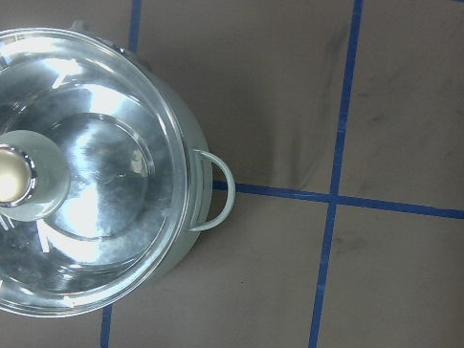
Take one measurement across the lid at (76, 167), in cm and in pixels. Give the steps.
True span ≈ 24.3 cm
Edges: (76, 32), (76, 313)
Apparent span = 313 - 32 = 281 px
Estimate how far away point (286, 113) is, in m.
0.493
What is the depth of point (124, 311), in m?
0.514
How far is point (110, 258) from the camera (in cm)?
42.4
